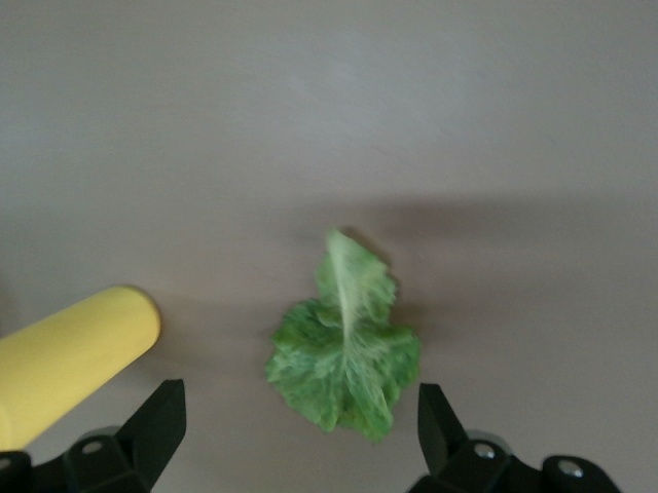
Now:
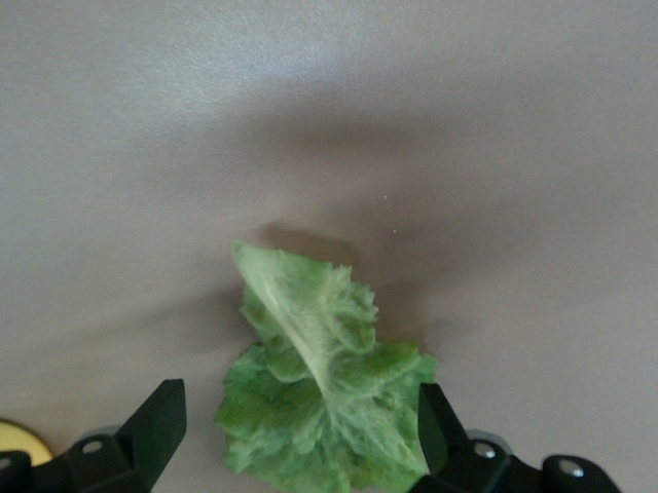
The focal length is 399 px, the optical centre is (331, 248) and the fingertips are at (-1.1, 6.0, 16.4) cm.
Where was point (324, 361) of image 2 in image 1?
[352, 318]
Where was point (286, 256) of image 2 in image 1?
[354, 243]
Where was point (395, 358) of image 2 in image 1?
[395, 332]
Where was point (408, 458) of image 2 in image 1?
[383, 407]
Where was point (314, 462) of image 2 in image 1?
[320, 392]
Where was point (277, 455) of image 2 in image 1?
[298, 378]
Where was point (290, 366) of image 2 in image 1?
[330, 316]
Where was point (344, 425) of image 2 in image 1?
[350, 368]
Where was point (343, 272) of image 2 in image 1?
[382, 266]
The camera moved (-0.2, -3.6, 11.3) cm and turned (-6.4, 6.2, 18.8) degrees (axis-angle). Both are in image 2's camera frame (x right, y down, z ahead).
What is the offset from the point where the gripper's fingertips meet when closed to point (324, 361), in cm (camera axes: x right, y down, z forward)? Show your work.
Match in image 1: (352, 318)
Lens distortion: small
Without the rotation = (352, 318) rotated by (6.4, -6.2, -18.8) degrees = (323, 270)
Parallax in y = 270 - 361 = -91 px
Pixels from centre = 270 - 248 = 22 px
Depth = (focal length * move down - pixels from centre * move ahead) / parallax = (399 * (-3.6) - 22 * 11.3) / (-91) = (-1436.4 - 248.6) / (-91) = -1685 / (-91) = 18.5 cm
Right of the camera = (x - centre x) * depth / focal length = (324 - 331) * 18.5 / 399 = -0.3 cm
Down from the camera = (y - centre y) * depth / focal length = (361 - 248) * 18.5 / 399 = 5.2 cm
Offset = (right, down, depth) - fingertips = (-0.3, 5.2, 18.5) - (-1.1, 6.0, 16.4) = (0.8, -0.8, 2.1) cm
Between the fingers? no
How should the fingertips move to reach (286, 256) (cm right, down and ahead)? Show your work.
Match in image 1: (354, 243)
Lens distortion: small
Without the rotation = (354, 243) rotated by (6.4, -6.2, -18.8) degrees = (301, 199)
Parallax in y = 199 - 256 = -57 px
Pixels from centre = 199 - 248 = -49 px
Depth = (focal length * move down - pixels from centre * move ahead) / parallax = (399 * (-3.6) - (-49) * 11.3) / (-57) = (-1436.4 - (-553.7)) / (-57) = -882.7 / (-57) = 15.5 cm
Right of the camera = (x - centre x) * depth / focal length = (286 - 331) * 15.5 / 399 = -1.7 cm
Down from the camera = (y - centre y) * depth / focal length = (256 - 248) * 15.5 / 399 = 0.3 cm
Offset = (right, down, depth) - fingertips = (-1.7, 0.3, 15.5) - (-1.1, 6.0, 16.4) = (-0.6, -5.7, -0.9) cm
Between the fingers? no
